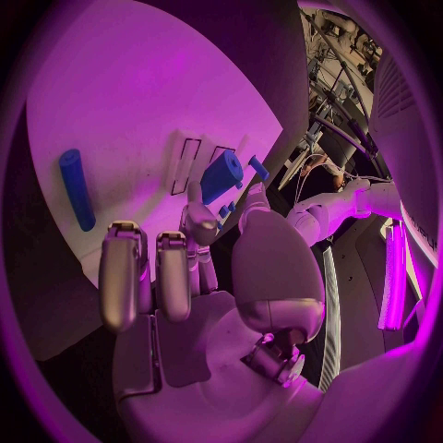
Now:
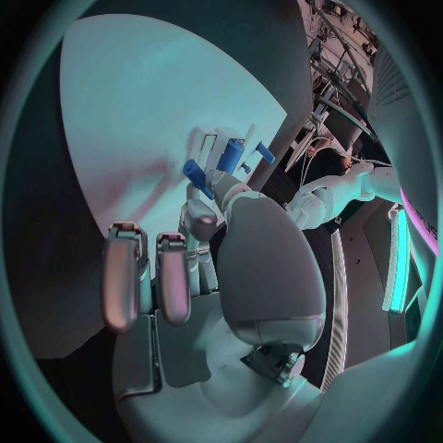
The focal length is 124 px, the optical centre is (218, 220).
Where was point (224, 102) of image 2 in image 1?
[212, 104]
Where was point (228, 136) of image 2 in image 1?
[215, 143]
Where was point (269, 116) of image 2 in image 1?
[264, 129]
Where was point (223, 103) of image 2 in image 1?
[211, 105]
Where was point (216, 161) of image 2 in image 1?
[201, 171]
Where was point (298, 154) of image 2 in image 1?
[292, 173]
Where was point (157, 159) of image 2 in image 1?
[128, 164]
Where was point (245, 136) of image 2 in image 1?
[237, 147]
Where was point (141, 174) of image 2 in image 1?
[110, 181]
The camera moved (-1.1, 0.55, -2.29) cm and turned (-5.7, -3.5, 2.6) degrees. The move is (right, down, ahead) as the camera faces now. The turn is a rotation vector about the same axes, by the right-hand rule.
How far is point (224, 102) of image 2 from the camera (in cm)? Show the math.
Match in image 1: (212, 104)
Lens distortion: small
With the camera's turn undone = (212, 104) rotated by (5.7, 3.5, -2.6) degrees = (213, 79)
Shift in y = 79 - 102 = -23 px
Pixels from centre = 79 - 220 = -141 px
Depth = (focal length * move down - pixels from centre * move ahead) / shift = (124 * 0.55 - (-141) * (-2.29)) / (-23) = (68.2 - 322.89) / (-23) = -254.69 / (-23) = 11.1 cm
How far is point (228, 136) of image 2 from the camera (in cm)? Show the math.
Match in image 1: (215, 143)
Lens distortion: too large to triangulate
Estimated depth: about 13.1 cm
